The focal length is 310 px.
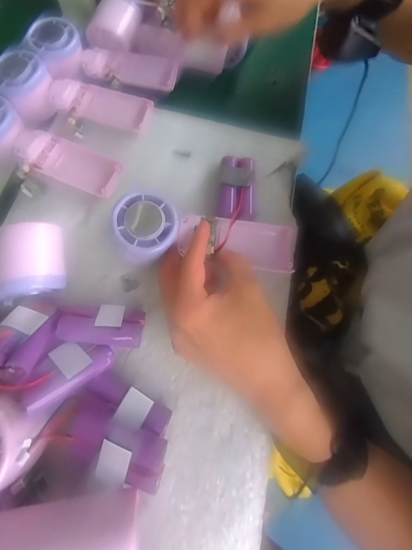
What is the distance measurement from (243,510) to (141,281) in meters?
0.184

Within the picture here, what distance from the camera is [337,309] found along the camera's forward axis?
14.37 inches

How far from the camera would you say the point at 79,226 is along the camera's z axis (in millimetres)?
286

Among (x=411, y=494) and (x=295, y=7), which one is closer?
(x=295, y=7)

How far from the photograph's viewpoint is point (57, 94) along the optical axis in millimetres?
271

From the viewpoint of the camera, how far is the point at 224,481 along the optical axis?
27.6 cm

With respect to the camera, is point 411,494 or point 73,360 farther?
point 411,494

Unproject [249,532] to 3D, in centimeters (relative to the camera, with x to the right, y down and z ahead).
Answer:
(2.7, 17.4, 27.7)

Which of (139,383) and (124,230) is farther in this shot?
(139,383)

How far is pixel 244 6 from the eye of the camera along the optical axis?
210 millimetres

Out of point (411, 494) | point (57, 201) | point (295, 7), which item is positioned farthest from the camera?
point (411, 494)

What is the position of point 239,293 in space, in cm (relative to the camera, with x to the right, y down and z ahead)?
(2.3, 0.8, 23.6)

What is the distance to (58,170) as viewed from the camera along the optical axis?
28.1cm

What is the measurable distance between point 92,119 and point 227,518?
36.1cm

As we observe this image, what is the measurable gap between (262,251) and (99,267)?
6.02 inches

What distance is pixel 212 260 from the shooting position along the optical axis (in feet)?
0.891

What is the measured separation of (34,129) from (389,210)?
42.0cm

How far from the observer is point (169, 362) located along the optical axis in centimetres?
28.2

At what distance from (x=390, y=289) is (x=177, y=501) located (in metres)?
0.236

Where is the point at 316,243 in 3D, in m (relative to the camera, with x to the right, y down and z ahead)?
(0.121, -0.044, 0.357)

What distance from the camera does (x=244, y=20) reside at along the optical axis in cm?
22.3

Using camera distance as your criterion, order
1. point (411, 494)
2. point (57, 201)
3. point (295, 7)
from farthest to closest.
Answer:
point (411, 494) → point (57, 201) → point (295, 7)

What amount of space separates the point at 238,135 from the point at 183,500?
0.325 metres
